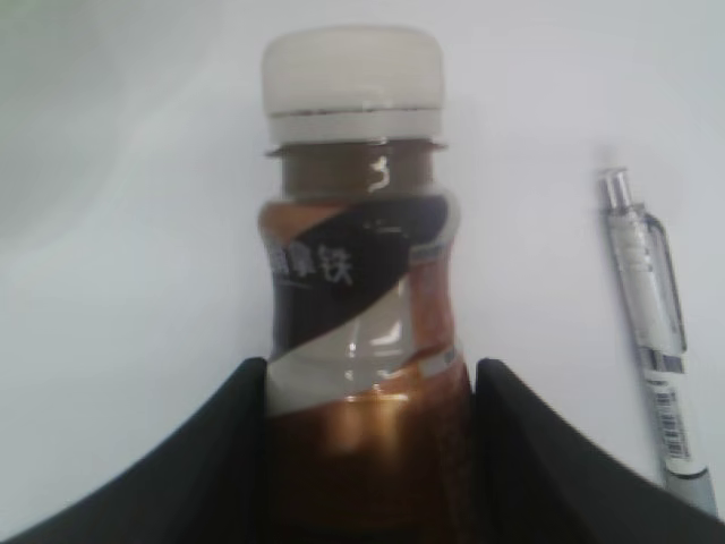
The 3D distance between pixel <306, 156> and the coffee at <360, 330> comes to 3.1 cm.
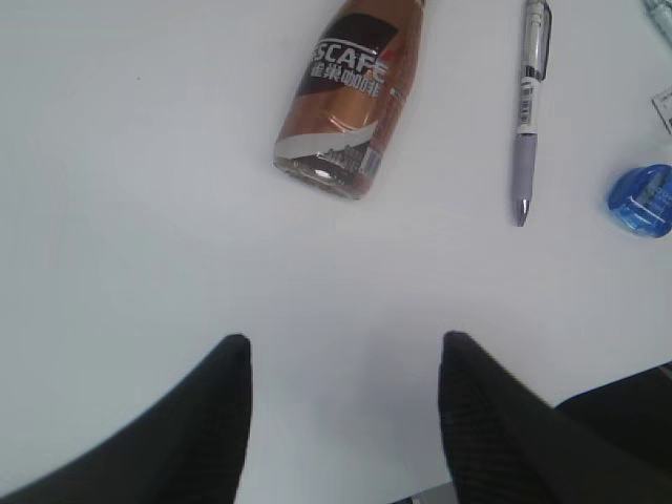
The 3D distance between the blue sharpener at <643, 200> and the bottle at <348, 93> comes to 18.8 cm.
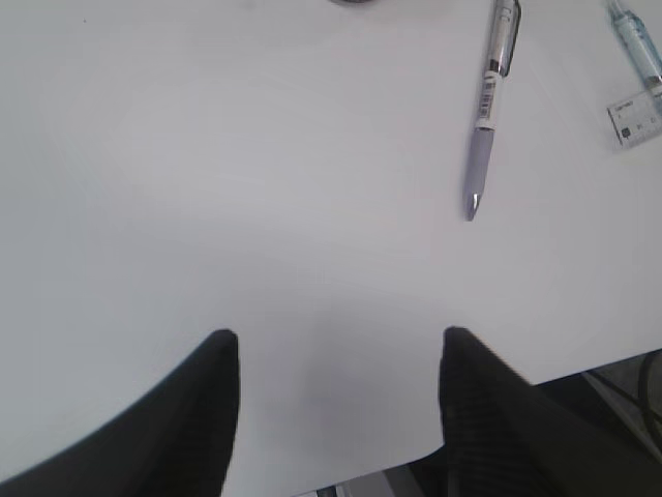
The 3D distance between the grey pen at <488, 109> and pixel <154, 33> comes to 18.7 cm.
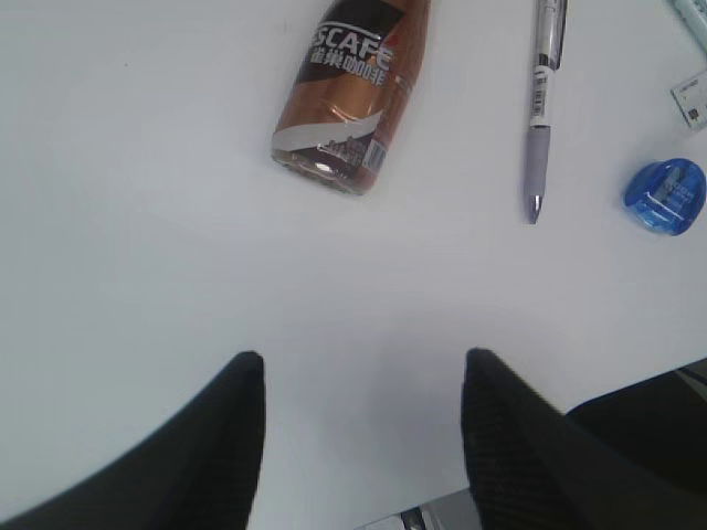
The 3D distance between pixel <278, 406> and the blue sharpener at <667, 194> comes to 25.1 cm.
